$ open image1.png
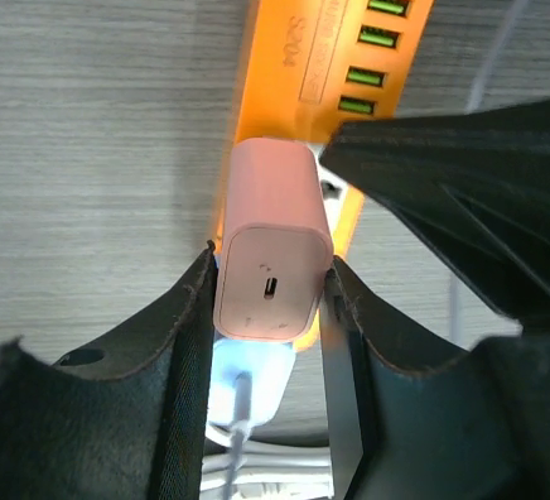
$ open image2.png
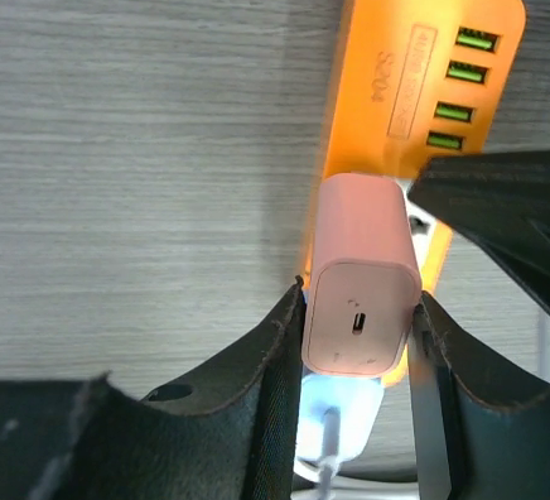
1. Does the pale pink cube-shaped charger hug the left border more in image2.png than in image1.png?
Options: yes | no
no
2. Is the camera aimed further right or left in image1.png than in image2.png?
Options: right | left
right
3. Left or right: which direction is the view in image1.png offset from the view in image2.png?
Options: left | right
right
